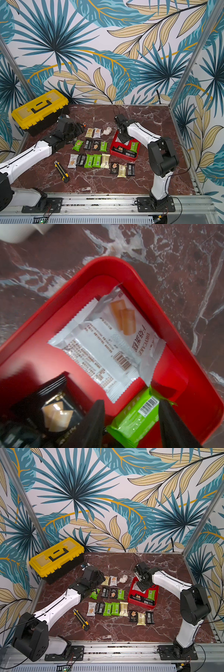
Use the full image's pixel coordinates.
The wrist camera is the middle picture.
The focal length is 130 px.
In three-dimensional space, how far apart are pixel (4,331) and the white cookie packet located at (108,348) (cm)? Around 9.5 centimetres
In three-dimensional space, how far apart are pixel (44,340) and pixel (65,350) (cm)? Around 2.8 centimetres
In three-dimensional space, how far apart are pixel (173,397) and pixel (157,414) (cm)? Around 3.8 centimetres
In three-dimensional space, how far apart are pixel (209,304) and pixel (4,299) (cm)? Around 22.6 centimetres
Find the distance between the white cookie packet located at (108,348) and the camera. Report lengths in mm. Around 129 millimetres
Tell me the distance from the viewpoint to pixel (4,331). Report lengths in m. Around 0.132 metres
